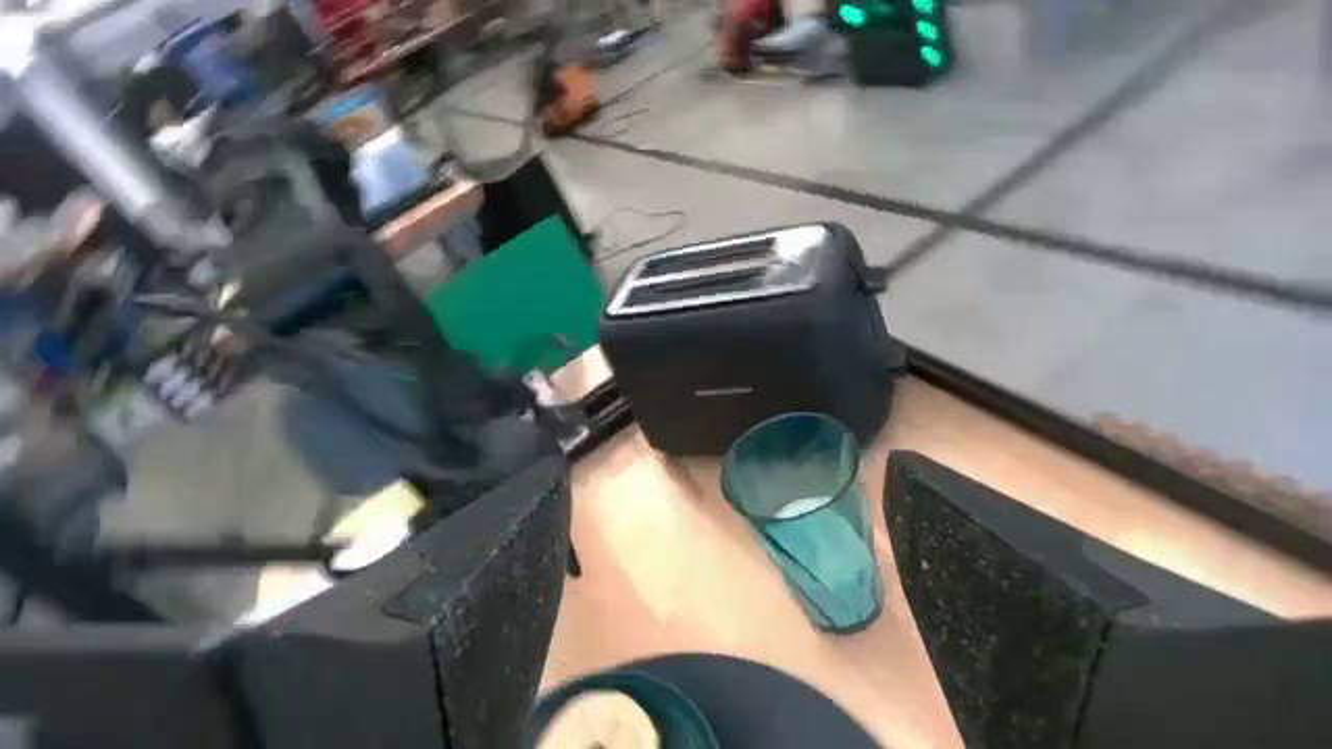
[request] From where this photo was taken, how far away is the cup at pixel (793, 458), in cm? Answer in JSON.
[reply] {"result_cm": 46.2}
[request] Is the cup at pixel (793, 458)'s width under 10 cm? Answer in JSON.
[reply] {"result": true}
